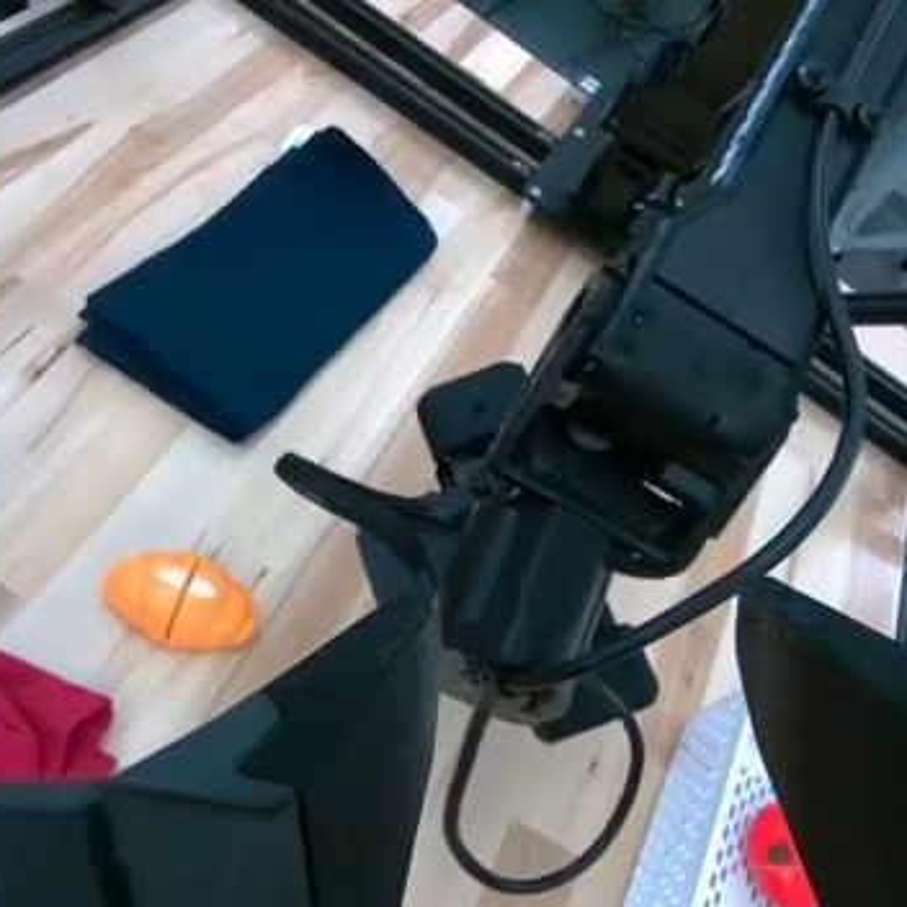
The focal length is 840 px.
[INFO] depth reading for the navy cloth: 508 mm.
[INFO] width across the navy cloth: 117 mm.
